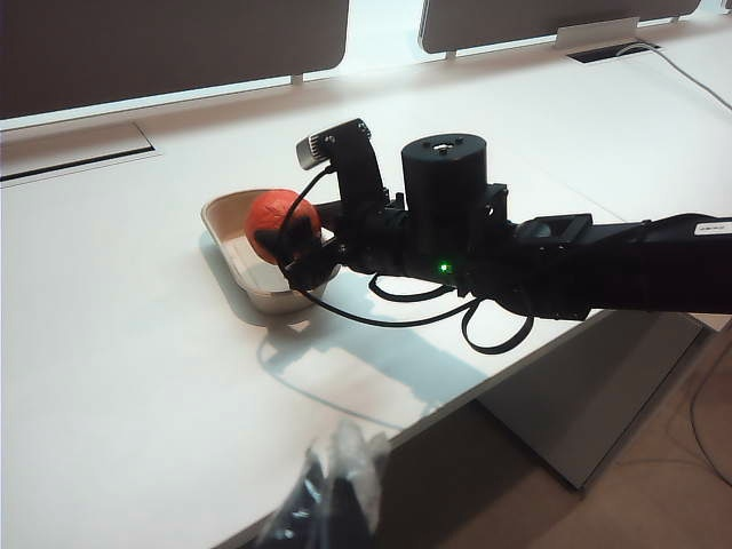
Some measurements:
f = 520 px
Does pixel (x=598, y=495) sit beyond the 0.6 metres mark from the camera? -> Yes.
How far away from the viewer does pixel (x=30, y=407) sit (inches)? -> 17.2 inches.
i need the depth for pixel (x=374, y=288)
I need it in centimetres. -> 45.5 centimetres.
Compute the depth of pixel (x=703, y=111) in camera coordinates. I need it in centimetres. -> 112.9 centimetres.
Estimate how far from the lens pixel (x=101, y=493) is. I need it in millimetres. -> 393 millimetres.
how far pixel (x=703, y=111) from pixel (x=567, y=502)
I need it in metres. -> 0.941 metres.
